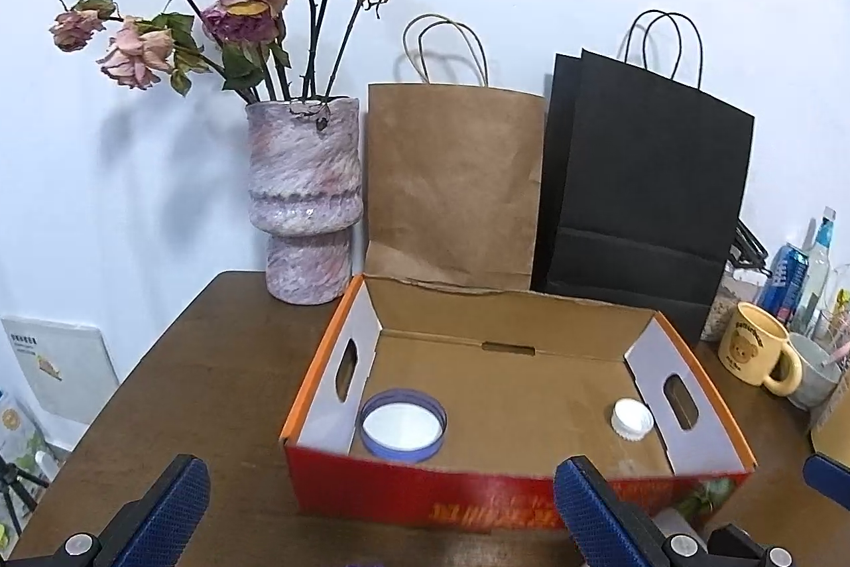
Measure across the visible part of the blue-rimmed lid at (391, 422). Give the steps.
True size ≈ 6.9 cm
Endpoints: (358, 417), (445, 431)
Size in pixels = √((445 − 358)² + (431 − 417)²) = 88 px
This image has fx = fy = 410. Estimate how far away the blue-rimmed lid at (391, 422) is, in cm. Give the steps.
Depth = focal length × true size ÷ size in pixels = 410 × 6.9 ÷ 88 = 32.1 cm
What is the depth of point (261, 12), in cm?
23.4
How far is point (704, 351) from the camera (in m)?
0.43
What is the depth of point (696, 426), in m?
0.26
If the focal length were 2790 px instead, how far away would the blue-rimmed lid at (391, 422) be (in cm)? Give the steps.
Depth = focal length × true size ÷ size in pixels = 2790 × 6.9 ÷ 88 = 218.8 cm
